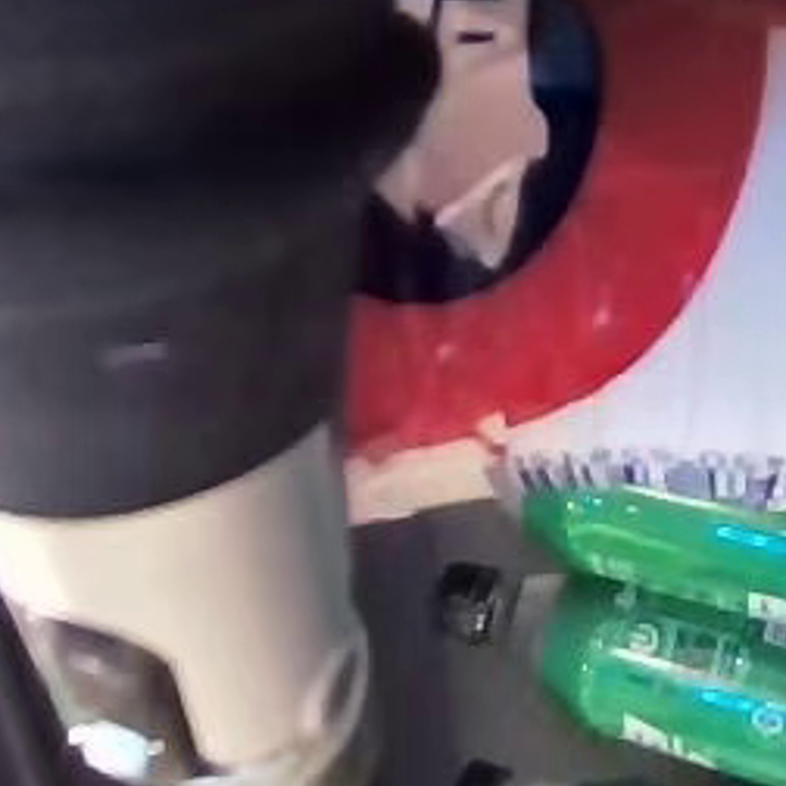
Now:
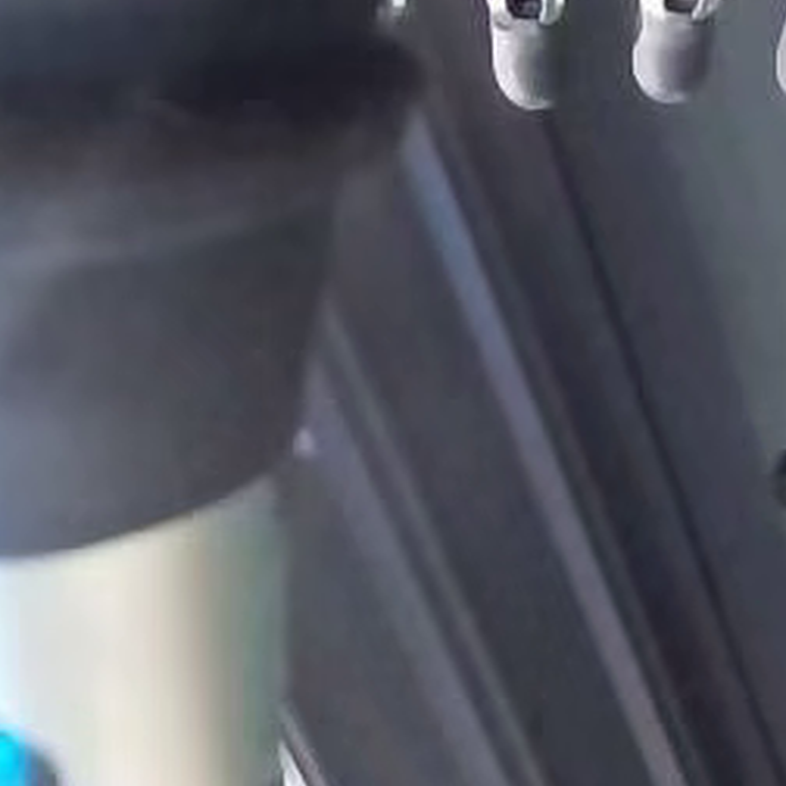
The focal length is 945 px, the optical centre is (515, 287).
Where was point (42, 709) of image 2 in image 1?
moved
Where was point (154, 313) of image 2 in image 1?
on the gripper
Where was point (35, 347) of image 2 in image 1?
moved
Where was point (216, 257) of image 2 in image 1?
on the gripper
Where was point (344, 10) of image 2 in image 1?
on the gripper
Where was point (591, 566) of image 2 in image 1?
hidden
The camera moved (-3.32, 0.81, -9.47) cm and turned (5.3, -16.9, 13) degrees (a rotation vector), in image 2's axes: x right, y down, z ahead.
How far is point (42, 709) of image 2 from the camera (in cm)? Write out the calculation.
In image 1: it moved, so can't triangulate
Depth by eye ≈ 7.2 cm
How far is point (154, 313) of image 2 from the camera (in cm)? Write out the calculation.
In image 1: it moves with the camera, so can't triangulate
Depth by eye ≈ 5.9 cm
